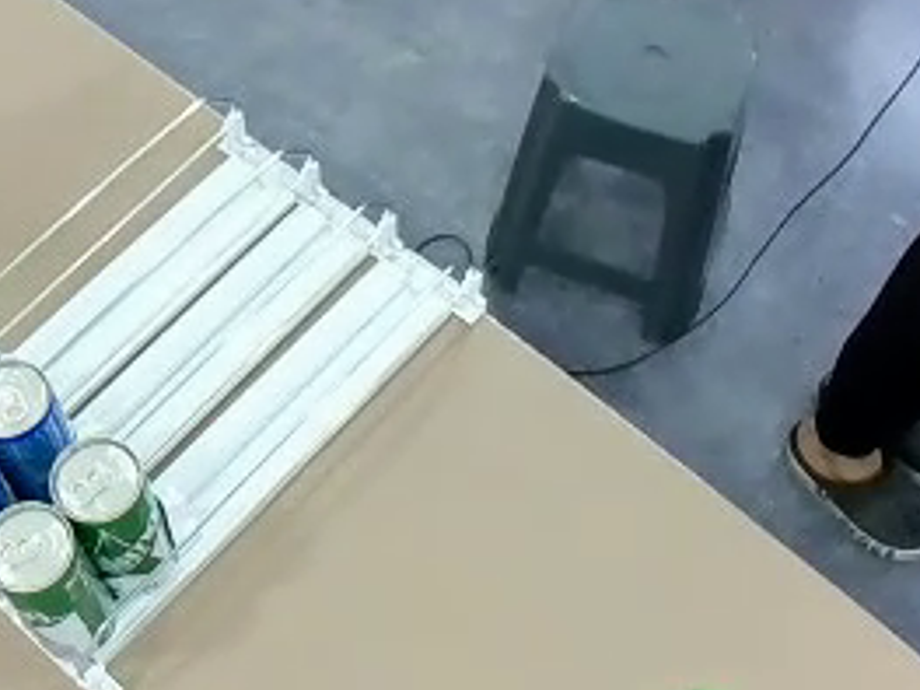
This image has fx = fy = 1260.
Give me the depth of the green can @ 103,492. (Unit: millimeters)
around 675 millimeters
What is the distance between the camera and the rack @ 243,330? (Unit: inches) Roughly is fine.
around 34 inches
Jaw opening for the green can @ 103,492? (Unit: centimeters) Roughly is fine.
around 5 centimeters
